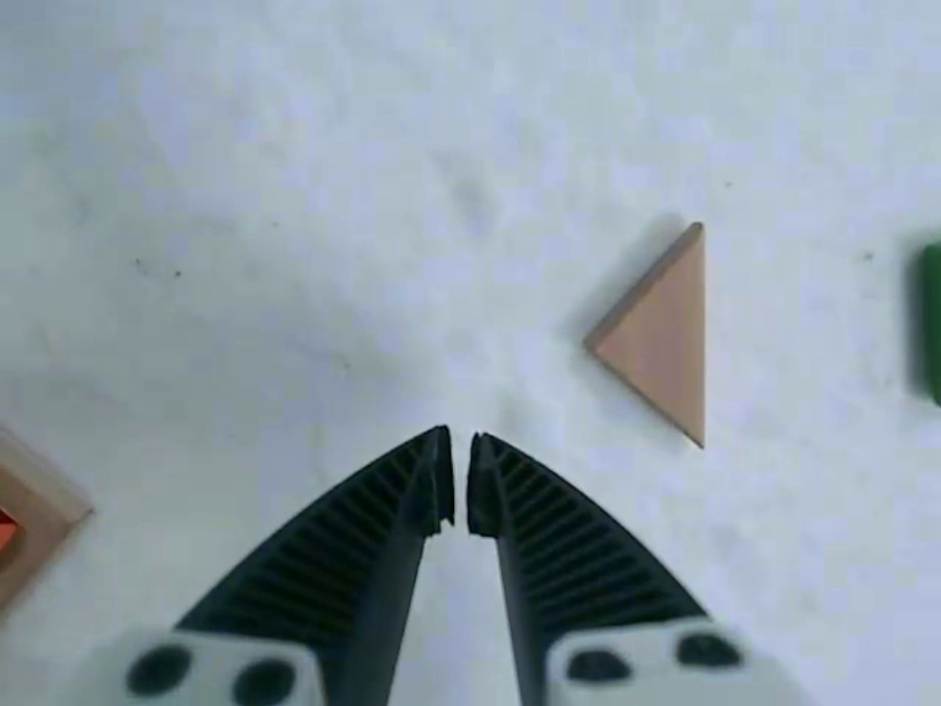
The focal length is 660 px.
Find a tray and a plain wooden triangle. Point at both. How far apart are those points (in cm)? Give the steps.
Tray: at (31, 509), depth ≈ 15.7 cm
Plain wooden triangle: at (662, 334), depth ≈ 13.9 cm
Difference across the image ≈ 15.0 cm
Depth difference = 15.7 - 13.9 = 1.8 cm
Total distance = √(difference across the image² + depth difference²) = √(15.0² + 1.8²) = 15.1 cm
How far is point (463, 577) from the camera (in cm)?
16.3
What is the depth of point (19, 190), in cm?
14.6
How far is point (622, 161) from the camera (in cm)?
13.7
